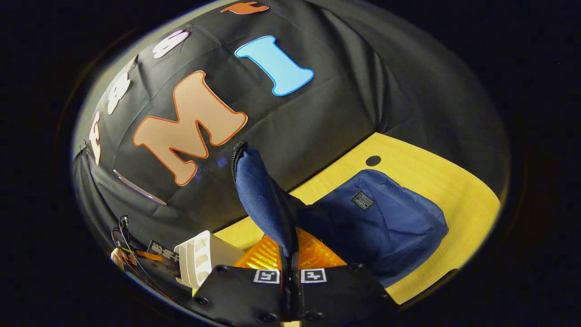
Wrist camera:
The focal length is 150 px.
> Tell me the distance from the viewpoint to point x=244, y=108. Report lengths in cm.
36.7
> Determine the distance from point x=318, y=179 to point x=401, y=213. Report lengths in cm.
30.9
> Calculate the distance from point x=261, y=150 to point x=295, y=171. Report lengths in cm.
13.9
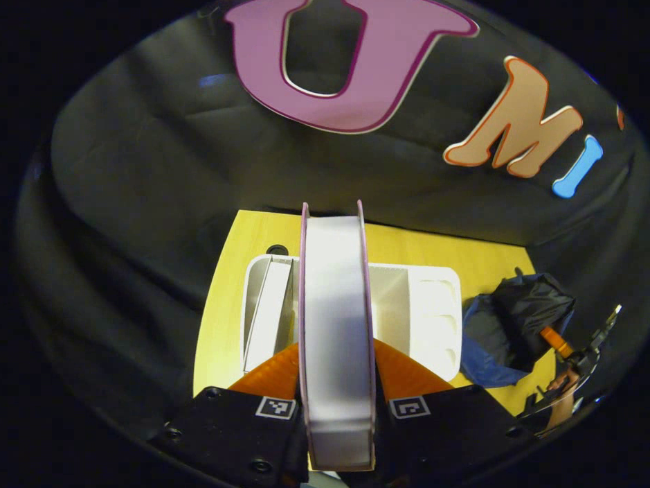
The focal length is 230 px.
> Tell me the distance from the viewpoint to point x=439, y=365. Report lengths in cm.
23.4
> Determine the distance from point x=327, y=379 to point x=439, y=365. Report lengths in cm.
24.6
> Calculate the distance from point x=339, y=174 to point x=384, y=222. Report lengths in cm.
20.9
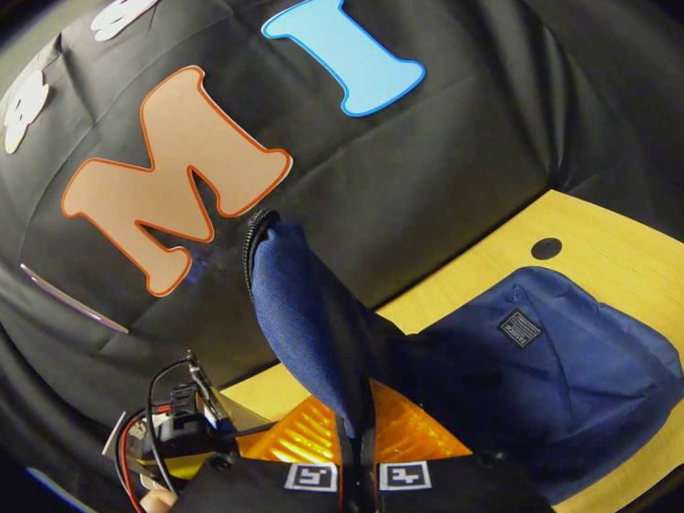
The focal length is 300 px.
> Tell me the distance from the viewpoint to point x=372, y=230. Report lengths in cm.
43.9
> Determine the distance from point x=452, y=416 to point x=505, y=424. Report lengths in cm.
4.7
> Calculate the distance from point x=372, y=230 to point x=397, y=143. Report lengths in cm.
15.3
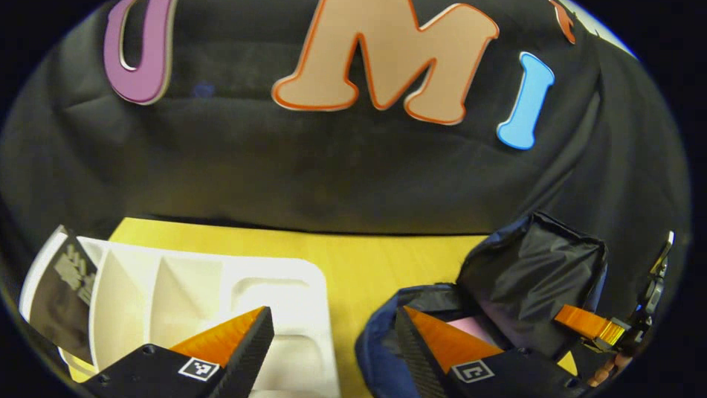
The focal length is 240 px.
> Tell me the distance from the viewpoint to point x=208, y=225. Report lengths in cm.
44.5
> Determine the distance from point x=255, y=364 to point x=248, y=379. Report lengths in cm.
1.5
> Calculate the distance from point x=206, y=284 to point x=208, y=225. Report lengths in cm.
25.2
